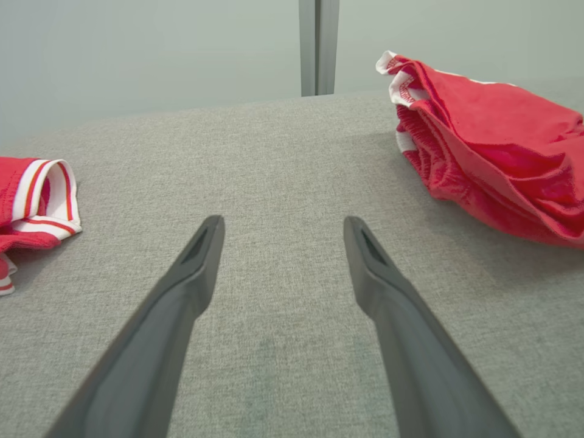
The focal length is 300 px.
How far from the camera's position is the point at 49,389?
13.8 cm

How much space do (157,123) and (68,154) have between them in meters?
0.102

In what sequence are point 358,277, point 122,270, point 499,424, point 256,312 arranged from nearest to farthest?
1. point 499,424
2. point 358,277
3. point 256,312
4. point 122,270

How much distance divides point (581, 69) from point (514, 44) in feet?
0.769

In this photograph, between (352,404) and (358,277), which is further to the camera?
(352,404)

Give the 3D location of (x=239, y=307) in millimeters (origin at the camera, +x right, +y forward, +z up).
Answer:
(-29, 165, -49)

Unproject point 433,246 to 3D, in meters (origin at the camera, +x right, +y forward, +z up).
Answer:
(0.088, 0.190, -0.017)

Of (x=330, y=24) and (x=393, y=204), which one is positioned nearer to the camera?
(x=393, y=204)

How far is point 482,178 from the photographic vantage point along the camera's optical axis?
0.157 m

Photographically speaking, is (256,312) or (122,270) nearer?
(256,312)

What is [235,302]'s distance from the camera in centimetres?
16.7

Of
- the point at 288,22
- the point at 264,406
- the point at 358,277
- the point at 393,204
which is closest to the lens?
the point at 358,277

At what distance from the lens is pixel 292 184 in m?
0.235

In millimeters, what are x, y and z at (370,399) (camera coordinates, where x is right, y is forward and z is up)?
(35, 136, -82)

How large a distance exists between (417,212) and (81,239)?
0.238 m

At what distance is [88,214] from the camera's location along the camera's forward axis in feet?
0.726

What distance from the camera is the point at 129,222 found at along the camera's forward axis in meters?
0.213

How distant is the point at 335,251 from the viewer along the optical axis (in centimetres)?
18.9

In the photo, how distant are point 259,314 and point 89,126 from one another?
1.155ft

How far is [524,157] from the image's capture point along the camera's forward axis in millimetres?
144

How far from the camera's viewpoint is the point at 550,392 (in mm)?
137

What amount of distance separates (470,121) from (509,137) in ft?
0.089

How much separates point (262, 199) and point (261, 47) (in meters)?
0.507
